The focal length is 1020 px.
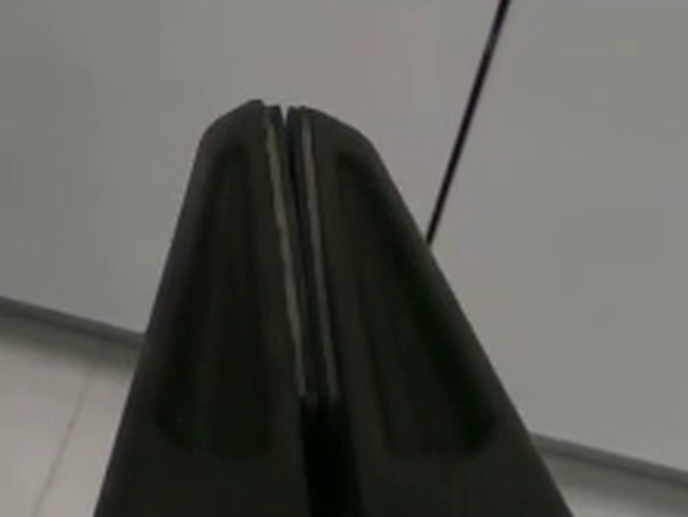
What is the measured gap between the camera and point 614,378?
2.217ft

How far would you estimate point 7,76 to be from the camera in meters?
0.525

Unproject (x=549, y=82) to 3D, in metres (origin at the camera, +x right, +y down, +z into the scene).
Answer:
(0.094, -0.082, 0.483)

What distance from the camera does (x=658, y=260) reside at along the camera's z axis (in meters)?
0.574

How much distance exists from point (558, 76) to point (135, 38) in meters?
0.203

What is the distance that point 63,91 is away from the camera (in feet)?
1.735

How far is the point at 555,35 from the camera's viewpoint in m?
0.460

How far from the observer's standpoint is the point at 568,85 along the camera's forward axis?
48.3 centimetres

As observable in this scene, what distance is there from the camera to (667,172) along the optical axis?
0.520 metres

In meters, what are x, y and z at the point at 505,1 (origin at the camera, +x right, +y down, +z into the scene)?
(0.070, -0.112, 0.449)

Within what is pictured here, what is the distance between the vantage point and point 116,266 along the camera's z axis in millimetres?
657

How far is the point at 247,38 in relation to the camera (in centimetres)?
48.4

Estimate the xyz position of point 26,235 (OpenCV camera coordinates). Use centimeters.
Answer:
(-20.6, -1.4, 64.3)

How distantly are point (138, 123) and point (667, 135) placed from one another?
0.266m
